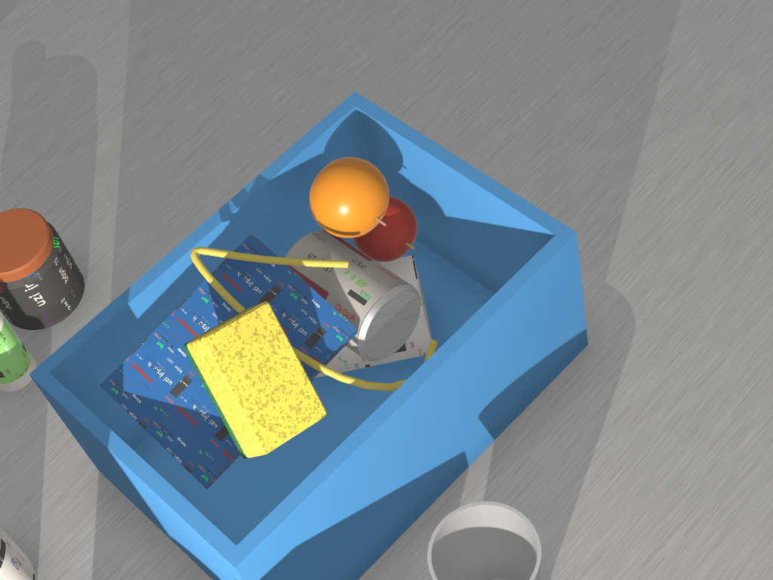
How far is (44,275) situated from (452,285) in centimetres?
38.6

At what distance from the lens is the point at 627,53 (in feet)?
4.810

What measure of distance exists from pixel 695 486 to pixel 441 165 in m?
0.345

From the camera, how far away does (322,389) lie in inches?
50.87

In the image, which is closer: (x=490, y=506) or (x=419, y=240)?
(x=490, y=506)

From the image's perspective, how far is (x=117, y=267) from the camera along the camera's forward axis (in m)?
1.419

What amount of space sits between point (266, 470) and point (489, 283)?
0.269m

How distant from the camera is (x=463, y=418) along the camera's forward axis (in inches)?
45.90

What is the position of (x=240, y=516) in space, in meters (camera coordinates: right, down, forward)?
(-0.128, 0.198, 1.232)

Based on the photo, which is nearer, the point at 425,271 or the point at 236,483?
the point at 236,483

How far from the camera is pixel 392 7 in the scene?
61.56 inches

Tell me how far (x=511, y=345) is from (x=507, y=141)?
332 mm

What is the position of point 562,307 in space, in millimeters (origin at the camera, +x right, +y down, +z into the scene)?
(148, 15, 1192)

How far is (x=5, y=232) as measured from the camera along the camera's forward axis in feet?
4.401

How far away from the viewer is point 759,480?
1172mm

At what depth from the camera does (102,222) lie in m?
1.457

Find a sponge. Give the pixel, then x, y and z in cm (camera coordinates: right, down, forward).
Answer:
[255,381], at (-10.1, 7.0, 108.5)

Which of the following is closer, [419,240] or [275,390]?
[275,390]
